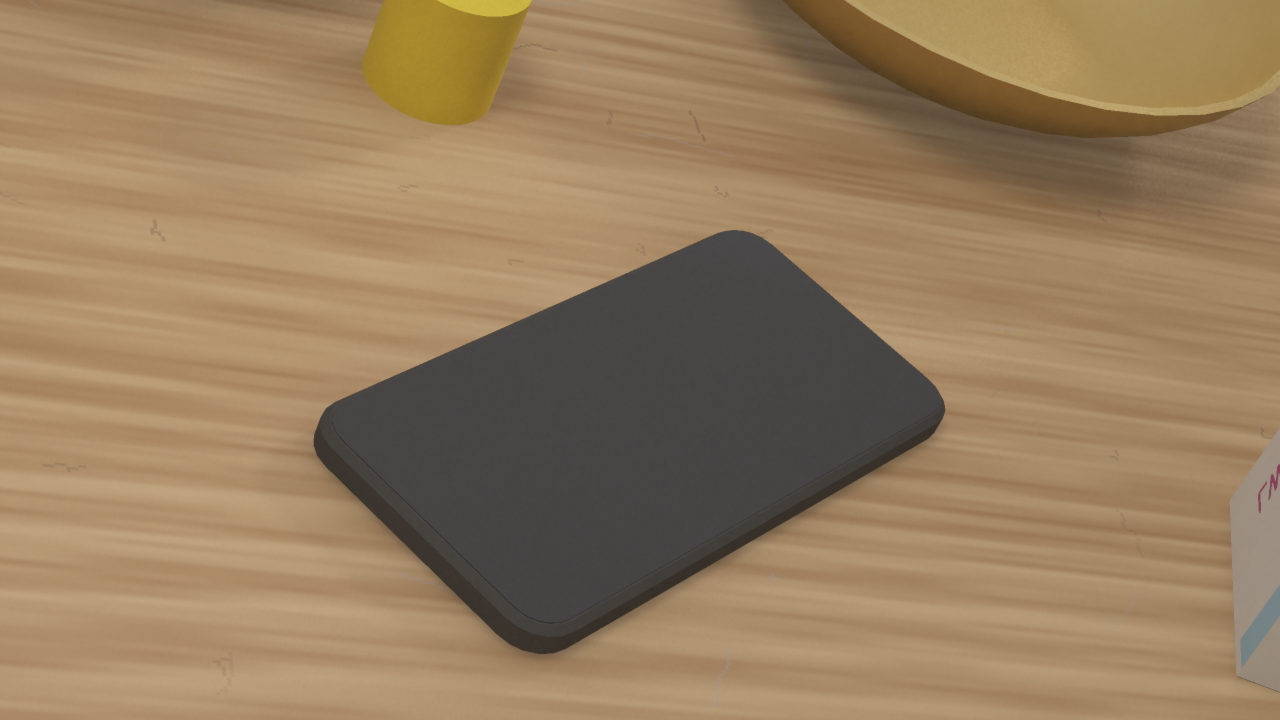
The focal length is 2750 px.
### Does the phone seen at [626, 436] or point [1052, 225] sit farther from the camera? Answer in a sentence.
Point [1052, 225] is farther.

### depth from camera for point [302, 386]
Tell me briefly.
About 557 millimetres.

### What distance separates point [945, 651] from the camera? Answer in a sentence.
That's 566 millimetres.

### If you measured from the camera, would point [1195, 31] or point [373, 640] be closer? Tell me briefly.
Point [373, 640], I think.

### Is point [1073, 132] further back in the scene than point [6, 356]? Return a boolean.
true

